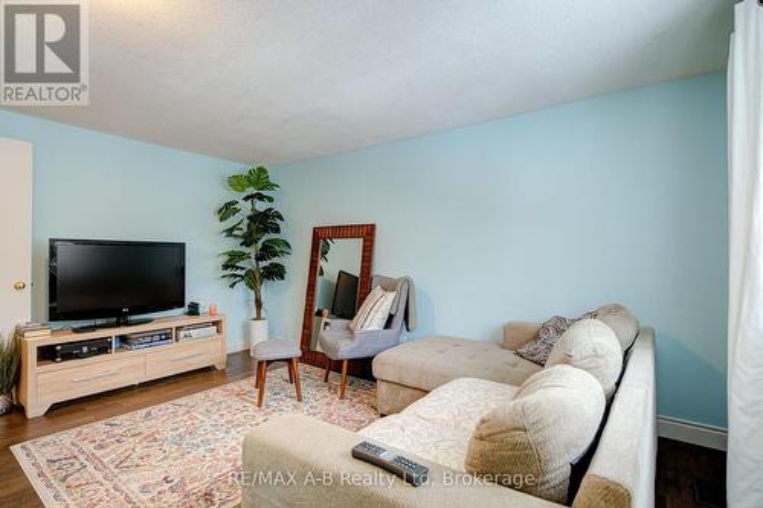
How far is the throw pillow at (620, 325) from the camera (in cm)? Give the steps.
Edges: (603, 305), (632, 344)
Physical size across the line of sight: about 26.8 cm
Apparent size = sqrt((632 - 603)^2 + (344 - 305)^2) = 49 px
Focal length: about 360 px
Depth = focal length * physical size / apparent size = 360 * 26.8 / 49 = 196.9 cm
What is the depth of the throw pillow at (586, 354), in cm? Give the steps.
Edges: (556, 341), (621, 373)
Physical size across the line of sight: about 26.3 cm
Apparent size = sqrt((621 - 556)^2 + (373 - 341)^2) = 72 px
Depth = focal length * physical size / apparent size = 360 * 26.3 / 72 = 131.5 cm
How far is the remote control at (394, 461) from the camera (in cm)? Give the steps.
Edges: (354, 445), (428, 480)
Physical size across the line of sight: about 21.1 cm
Apparent size = sqrt((428 - 354)^2 + (480 - 445)^2) = 82 px
Depth = focal length * physical size / apparent size = 360 * 21.1 / 82 = 92.6 cm
